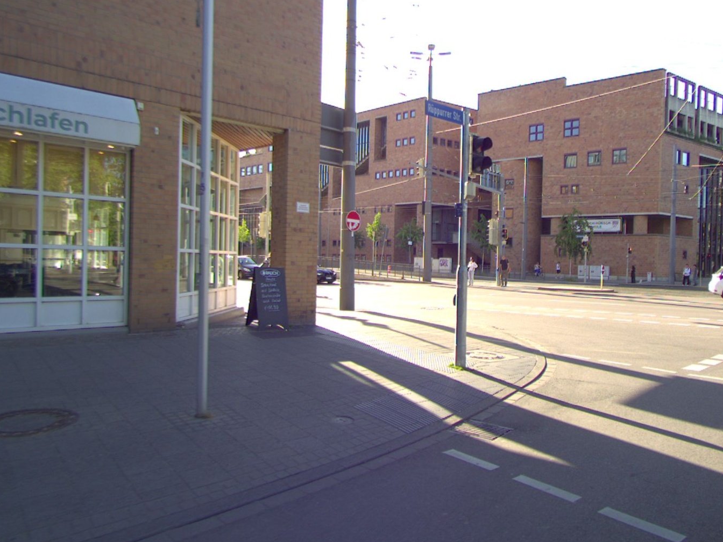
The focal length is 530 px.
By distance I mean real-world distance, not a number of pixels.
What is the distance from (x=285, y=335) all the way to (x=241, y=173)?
494 cm

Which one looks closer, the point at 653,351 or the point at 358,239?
the point at 653,351

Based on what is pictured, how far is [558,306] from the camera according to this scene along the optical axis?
57.3ft

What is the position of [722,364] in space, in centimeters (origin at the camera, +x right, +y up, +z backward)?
(555, -139, -788)

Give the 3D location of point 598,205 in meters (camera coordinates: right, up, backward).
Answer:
(25.08, 6.68, -54.89)

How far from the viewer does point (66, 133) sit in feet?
26.9

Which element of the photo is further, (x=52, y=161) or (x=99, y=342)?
(x=52, y=161)

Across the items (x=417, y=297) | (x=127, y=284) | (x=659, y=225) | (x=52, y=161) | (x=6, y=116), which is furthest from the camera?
(x=659, y=225)

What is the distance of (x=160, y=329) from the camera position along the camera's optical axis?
933 centimetres

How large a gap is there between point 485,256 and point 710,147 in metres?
28.4

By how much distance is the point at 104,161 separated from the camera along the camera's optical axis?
29.9 feet

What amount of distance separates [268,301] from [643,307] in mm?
12627

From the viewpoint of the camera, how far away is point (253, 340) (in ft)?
29.0

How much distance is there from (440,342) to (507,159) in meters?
55.6

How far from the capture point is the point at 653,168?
5059cm

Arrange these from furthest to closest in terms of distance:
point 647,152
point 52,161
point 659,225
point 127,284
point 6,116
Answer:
point 659,225
point 647,152
point 127,284
point 52,161
point 6,116

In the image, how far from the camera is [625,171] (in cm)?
5229

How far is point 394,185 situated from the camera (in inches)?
2733

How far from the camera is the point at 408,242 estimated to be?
63.7 metres

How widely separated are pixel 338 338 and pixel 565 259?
52.2m

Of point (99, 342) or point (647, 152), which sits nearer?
point (99, 342)

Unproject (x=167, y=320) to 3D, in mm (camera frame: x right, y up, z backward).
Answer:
(-3351, -829, -9504)

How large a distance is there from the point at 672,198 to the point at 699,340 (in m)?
48.3
